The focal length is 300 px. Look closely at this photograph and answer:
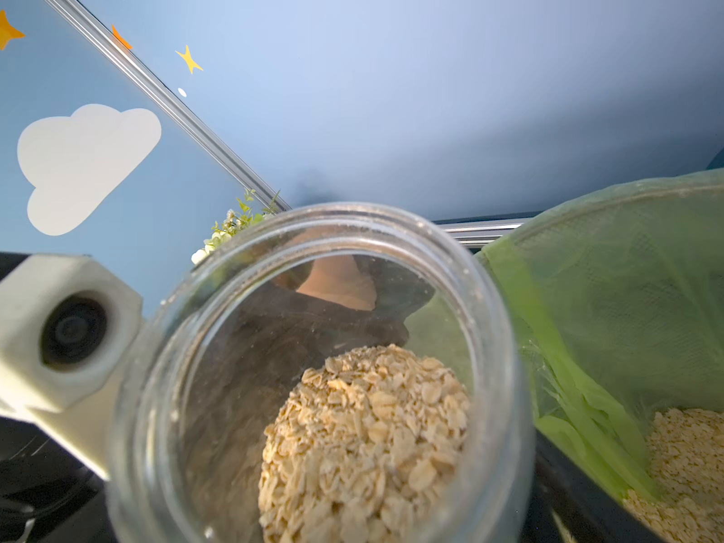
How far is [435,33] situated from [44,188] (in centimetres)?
70.9

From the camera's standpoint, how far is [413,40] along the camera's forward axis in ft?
1.102

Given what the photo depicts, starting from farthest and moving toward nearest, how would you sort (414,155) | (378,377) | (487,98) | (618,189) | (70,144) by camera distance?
1. (70,144)
2. (414,155)
3. (487,98)
4. (618,189)
5. (378,377)

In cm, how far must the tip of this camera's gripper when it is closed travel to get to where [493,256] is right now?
16.4

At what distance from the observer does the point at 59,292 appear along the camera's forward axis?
7.5 cm

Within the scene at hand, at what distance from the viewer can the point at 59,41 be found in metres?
0.513

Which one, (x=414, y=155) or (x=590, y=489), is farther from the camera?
(x=414, y=155)

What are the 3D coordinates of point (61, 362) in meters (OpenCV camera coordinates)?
(-0.083, 0.023, 0.080)

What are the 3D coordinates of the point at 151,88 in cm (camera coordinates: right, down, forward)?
(-44.4, -35.9, 59.1)

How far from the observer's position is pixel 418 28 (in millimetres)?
324

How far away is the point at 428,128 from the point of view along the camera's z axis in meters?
0.423

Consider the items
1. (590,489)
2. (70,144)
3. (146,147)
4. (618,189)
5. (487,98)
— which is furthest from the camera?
(146,147)

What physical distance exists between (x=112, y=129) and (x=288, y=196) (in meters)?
0.380

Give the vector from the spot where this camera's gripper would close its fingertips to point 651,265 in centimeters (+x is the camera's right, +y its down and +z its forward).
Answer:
(18.5, -4.9, 10.4)

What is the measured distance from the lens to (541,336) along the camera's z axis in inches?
9.84

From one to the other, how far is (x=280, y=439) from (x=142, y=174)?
2.441 ft

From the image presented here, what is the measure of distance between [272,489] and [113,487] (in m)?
0.034

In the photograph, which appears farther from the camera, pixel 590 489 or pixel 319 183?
pixel 319 183

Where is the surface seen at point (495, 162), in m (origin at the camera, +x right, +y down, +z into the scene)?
(0.183, -0.143, 0.429)

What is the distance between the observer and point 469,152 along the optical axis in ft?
1.415

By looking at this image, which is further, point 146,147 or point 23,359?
point 146,147

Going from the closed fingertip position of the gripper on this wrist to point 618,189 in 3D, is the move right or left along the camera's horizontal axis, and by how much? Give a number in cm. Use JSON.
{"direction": "right", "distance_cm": 15.6}

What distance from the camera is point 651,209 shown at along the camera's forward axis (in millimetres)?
181

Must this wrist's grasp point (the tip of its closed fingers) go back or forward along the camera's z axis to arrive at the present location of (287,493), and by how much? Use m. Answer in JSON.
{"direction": "back", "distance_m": 0.029}

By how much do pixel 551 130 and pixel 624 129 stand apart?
65mm

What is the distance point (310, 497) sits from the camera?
63mm
